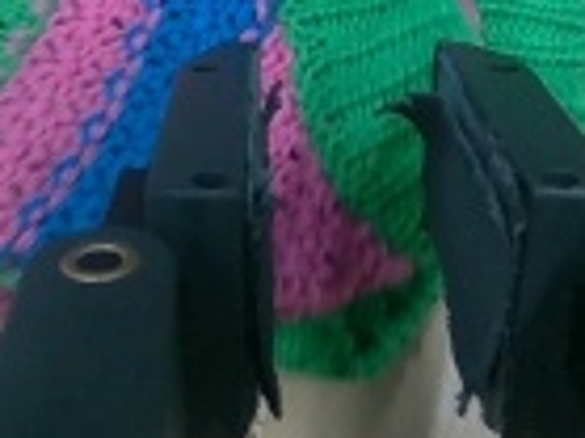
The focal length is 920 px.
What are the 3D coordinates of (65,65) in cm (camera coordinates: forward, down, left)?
(11.1, -1.9, 2.8)

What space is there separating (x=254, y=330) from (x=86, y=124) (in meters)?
0.040

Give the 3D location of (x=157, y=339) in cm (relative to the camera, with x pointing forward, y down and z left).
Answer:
(6.6, 0.8, 1.0)

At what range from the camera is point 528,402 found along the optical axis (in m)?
0.083

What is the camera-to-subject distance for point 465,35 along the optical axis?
114 mm

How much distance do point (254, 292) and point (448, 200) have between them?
0.025 meters

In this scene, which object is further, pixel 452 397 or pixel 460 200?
pixel 452 397

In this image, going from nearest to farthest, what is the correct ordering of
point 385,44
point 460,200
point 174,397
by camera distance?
point 174,397, point 460,200, point 385,44

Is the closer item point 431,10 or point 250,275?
point 250,275

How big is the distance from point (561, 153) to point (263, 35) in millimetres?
46

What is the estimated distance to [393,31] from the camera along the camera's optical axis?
112 mm

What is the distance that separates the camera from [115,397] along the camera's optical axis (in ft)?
0.200

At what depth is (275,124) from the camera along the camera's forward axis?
10.6 centimetres

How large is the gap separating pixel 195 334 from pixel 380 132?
0.122 ft

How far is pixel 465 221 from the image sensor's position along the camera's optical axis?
3.51 inches

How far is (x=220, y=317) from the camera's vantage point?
0.261 feet

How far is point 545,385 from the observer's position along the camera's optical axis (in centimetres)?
8.2

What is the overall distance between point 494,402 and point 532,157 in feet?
0.074

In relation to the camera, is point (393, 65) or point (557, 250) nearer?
point (557, 250)

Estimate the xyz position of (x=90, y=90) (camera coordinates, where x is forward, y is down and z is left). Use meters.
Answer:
(0.110, -0.016, 0.024)

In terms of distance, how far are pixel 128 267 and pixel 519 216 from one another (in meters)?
0.032

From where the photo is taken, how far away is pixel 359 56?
11.0 cm

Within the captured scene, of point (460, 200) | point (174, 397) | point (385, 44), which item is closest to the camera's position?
point (174, 397)
